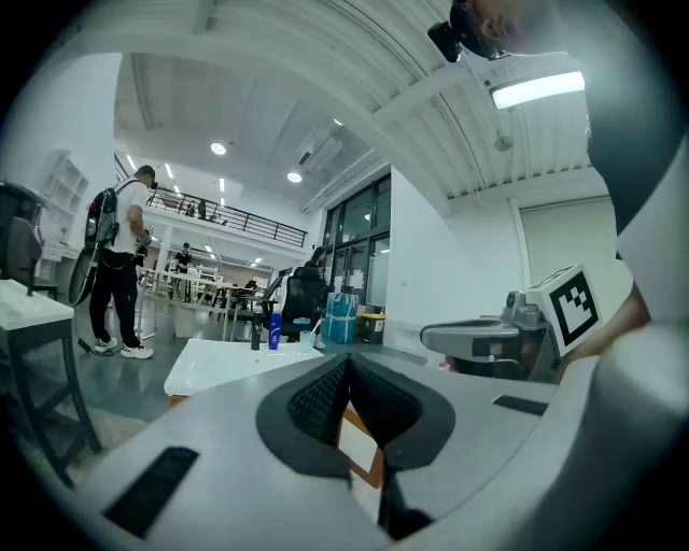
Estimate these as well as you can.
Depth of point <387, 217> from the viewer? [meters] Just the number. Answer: 4.017
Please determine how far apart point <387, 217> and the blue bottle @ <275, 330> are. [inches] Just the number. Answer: 157.0
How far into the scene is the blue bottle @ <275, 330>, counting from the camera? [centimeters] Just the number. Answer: 71.0
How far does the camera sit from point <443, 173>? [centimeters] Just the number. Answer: 185.5
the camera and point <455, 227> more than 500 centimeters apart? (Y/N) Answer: N
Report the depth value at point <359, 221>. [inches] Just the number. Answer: 191.3
